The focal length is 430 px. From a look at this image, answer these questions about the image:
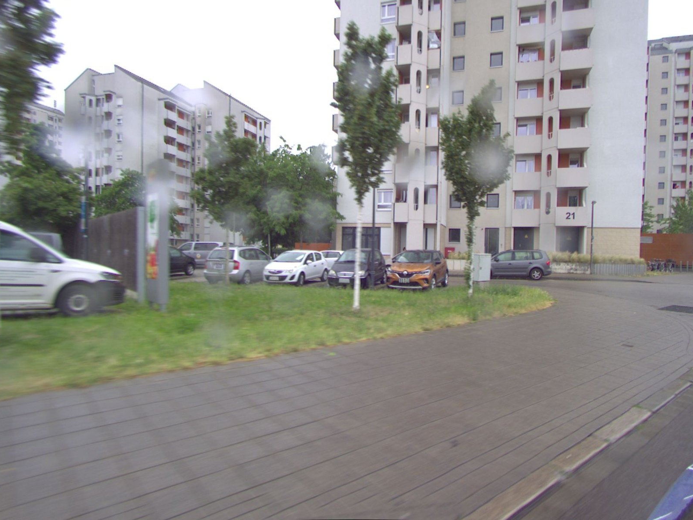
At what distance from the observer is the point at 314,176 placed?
34979 millimetres

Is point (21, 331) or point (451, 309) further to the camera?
point (451, 309)

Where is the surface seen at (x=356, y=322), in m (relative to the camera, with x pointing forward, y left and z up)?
(7.64, -0.17, -1.06)

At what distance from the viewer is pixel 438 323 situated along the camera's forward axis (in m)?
8.11

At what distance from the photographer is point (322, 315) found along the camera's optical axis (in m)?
8.20

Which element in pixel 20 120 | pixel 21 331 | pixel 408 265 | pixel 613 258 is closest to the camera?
pixel 20 120

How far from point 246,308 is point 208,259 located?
8.97 m

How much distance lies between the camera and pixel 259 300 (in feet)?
38.5

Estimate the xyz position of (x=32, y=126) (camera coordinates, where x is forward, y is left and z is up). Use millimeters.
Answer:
(5508, 3960, 1626)

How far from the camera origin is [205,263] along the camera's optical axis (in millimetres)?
18423

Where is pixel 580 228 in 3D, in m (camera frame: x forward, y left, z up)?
(31.14, -17.18, 2.25)

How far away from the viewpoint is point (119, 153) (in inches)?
2630

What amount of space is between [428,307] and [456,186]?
3.31 m

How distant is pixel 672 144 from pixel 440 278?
78380 mm

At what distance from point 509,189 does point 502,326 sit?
88.6ft

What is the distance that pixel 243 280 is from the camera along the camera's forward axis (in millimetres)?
18305

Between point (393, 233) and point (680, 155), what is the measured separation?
69.1 m

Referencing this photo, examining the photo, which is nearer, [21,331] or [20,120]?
[20,120]

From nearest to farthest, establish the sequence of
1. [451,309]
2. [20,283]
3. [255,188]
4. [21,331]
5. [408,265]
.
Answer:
[21,331] < [20,283] < [451,309] < [408,265] < [255,188]

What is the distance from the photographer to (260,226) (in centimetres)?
3166

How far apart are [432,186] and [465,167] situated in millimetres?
21905

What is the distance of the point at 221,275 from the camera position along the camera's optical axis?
16.1m
